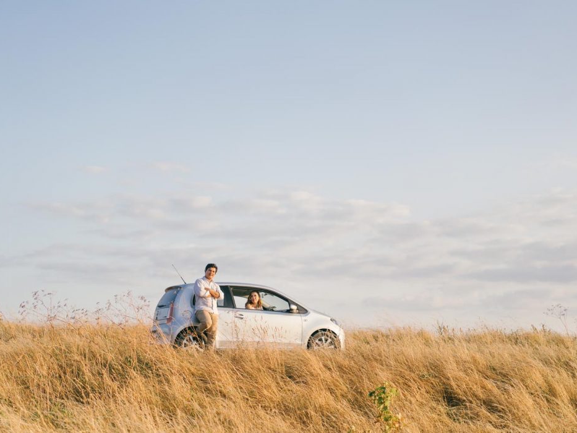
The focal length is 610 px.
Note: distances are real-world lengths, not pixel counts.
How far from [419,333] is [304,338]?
5852mm

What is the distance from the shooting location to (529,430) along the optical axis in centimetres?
880

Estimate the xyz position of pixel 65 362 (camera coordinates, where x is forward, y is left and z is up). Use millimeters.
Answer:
(11240, 4147, -2720)

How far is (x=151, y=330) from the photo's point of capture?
12.6 m

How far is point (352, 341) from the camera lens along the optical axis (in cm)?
1546

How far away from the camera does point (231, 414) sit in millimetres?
8773

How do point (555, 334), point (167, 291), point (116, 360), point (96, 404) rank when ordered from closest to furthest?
point (96, 404)
point (116, 360)
point (167, 291)
point (555, 334)

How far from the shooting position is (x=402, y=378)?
1075 cm

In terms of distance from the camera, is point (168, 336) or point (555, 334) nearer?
point (168, 336)

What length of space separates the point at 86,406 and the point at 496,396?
6613 mm

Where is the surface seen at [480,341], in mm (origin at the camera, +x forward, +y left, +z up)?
(17726, -5593, -3631)

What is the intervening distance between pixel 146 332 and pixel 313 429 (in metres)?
4.89

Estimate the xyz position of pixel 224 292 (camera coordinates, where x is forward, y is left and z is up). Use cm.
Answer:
(1344, 143, -168)

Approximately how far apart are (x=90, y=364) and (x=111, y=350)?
58 centimetres

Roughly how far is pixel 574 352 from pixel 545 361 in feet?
3.11

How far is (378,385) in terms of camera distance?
10178 mm

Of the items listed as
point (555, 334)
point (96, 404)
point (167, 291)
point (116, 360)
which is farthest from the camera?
point (555, 334)

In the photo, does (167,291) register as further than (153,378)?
Yes

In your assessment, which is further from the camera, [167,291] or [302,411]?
[167,291]

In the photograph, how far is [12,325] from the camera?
1966 cm

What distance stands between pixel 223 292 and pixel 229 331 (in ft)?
2.95

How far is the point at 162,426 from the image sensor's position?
8.38 metres

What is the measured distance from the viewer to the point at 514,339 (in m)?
18.4
